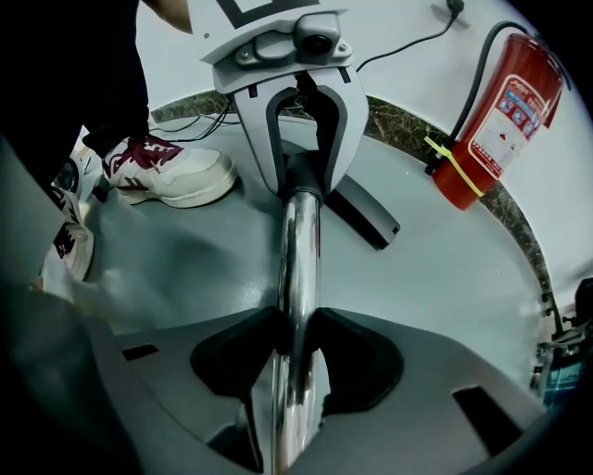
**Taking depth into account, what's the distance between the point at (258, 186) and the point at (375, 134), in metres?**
0.343 metres.

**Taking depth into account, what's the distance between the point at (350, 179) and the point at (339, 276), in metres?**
0.121 metres.

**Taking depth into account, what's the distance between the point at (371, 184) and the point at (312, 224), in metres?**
0.176 metres.

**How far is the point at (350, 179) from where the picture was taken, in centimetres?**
16.5 centimetres.

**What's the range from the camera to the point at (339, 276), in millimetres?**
147 millimetres.

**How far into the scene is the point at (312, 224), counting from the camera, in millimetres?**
112 millimetres.

